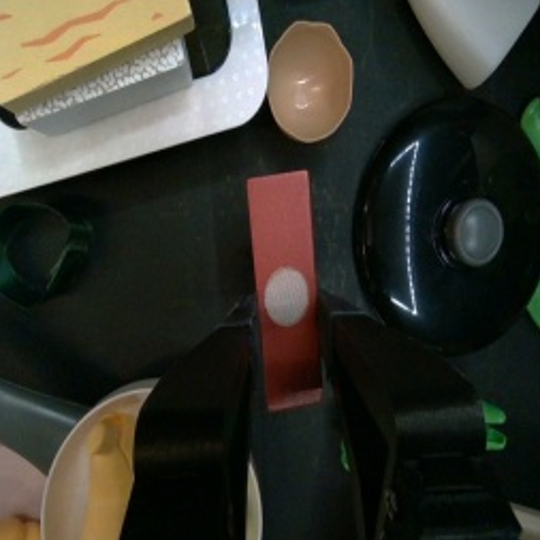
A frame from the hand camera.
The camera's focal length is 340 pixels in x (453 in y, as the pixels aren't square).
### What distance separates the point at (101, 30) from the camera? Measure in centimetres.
Approximately 12.0 cm.

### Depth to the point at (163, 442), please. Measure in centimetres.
It's 7.0 cm away.

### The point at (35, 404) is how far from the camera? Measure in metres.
Roughly 0.177 m.

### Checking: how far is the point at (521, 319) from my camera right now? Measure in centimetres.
The camera is 21.0 cm from the point at (521, 319).

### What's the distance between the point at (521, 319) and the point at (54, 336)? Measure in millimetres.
Looks like 285 mm.

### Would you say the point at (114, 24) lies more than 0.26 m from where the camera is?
Nope

